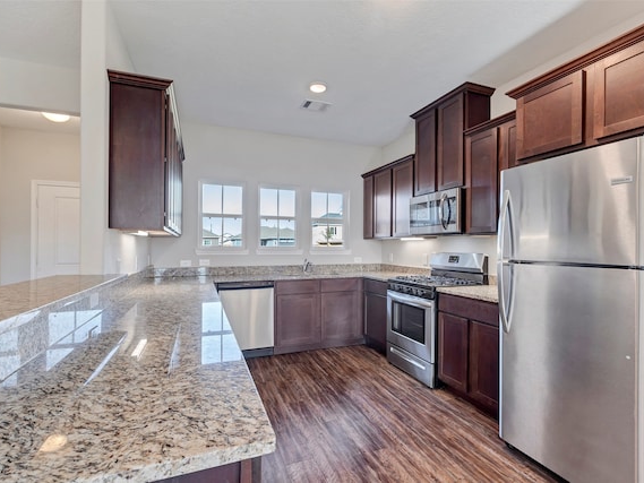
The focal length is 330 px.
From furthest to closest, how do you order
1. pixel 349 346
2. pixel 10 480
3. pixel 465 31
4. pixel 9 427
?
pixel 349 346 → pixel 465 31 → pixel 9 427 → pixel 10 480

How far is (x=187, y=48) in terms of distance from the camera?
258 centimetres

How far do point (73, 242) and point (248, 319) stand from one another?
112 inches

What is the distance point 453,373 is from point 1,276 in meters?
5.44

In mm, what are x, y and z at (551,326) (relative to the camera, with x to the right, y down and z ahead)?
(1269, 469, 1787)

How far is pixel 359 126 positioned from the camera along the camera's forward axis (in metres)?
4.19

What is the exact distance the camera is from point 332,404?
2.68 metres

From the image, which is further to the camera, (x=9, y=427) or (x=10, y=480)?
(x=9, y=427)

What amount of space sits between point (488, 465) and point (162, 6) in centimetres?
351

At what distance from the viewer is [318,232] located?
4837 millimetres

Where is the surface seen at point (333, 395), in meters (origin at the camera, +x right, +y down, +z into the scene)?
(0.10, 1.34, 2.84)

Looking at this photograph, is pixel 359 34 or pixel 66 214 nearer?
pixel 359 34

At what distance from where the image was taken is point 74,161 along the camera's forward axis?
4519 millimetres

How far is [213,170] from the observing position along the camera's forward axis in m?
4.27

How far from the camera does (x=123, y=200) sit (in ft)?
7.09

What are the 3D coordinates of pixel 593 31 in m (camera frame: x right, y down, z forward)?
(1.91, -1.48, 2.27)

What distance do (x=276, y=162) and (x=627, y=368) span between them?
407 cm

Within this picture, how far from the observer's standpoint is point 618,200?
1.51 m

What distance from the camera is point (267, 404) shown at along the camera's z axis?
2697 millimetres

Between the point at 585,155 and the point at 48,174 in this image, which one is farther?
the point at 48,174

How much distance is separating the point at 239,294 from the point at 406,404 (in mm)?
2082

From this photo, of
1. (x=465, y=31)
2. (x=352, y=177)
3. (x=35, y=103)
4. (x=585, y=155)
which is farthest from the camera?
(x=352, y=177)

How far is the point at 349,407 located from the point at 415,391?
672mm
